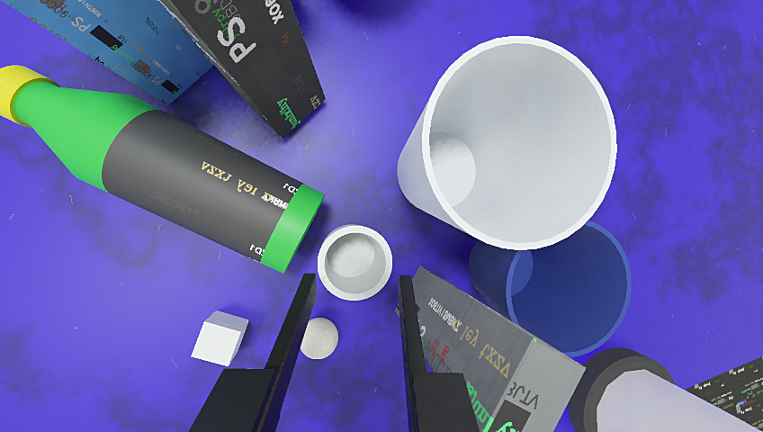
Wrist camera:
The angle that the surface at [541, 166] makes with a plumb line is 7°.
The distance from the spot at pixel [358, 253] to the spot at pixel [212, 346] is 111 mm.
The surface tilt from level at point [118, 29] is 90°.
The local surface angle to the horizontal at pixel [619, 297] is 81°.
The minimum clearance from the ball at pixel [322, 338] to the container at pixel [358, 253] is 26 mm.
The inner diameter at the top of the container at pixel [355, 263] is 38 mm.
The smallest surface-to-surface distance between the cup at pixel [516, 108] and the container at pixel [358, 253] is 31 mm.
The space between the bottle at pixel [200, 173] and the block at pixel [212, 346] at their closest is 47 mm.
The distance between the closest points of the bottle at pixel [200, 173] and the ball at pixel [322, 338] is 41 mm.
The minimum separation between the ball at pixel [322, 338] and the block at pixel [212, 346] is 36 mm.
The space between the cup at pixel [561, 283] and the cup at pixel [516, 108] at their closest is 9 mm.
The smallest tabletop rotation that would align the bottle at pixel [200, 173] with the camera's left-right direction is 27°.
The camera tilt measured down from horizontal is 80°.
